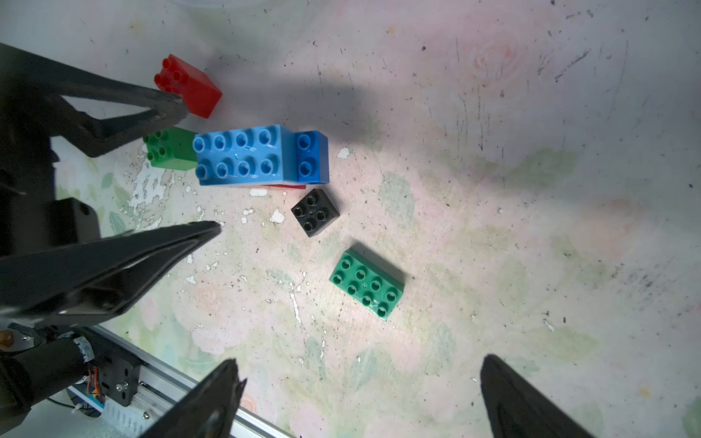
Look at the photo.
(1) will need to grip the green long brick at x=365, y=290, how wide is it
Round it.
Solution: 3cm
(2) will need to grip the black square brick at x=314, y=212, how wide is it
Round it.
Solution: 4cm
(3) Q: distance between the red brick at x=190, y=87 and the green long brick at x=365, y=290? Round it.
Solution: 25cm
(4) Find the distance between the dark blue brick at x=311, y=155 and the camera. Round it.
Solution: 16cm
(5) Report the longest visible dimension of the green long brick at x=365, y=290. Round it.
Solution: 6cm
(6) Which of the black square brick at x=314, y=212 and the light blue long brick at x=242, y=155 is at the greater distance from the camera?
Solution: the black square brick
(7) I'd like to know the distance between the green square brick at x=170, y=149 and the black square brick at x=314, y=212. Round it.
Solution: 16cm
